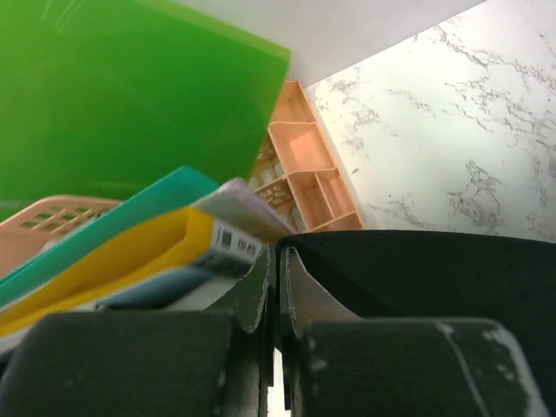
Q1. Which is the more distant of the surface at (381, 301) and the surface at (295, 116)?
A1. Looks like the surface at (295, 116).

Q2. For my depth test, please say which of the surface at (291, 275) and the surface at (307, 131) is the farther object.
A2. Probably the surface at (307, 131).

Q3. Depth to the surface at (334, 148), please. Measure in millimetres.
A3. Somewhere near 518 millimetres.

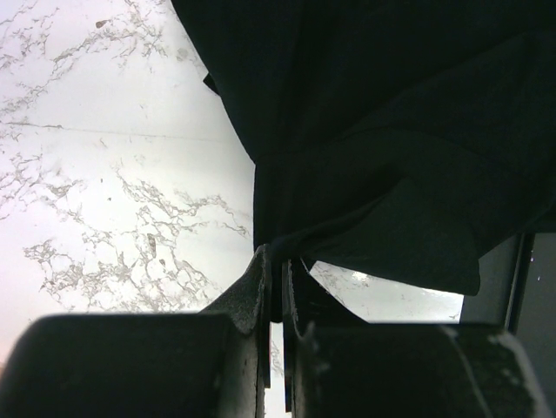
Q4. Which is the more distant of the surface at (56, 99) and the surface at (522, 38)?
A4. Looks like the surface at (56, 99).

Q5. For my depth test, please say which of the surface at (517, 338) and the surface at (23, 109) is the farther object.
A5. Probably the surface at (23, 109).

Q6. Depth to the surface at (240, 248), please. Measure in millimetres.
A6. Somewhere near 329 millimetres.

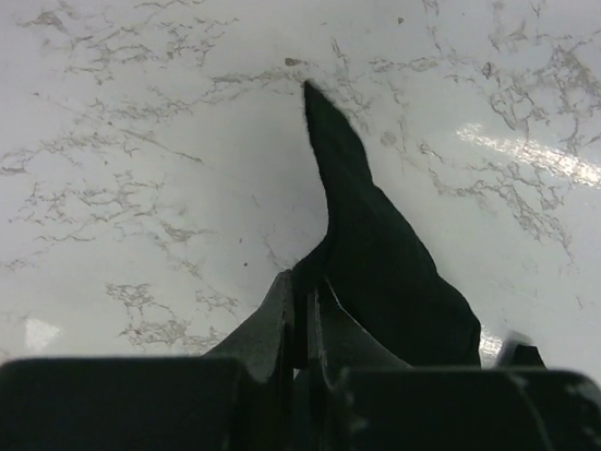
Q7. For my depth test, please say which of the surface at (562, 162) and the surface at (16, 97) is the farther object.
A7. Probably the surface at (16, 97).

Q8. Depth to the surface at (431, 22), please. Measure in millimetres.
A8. Somewhere near 346 millimetres.

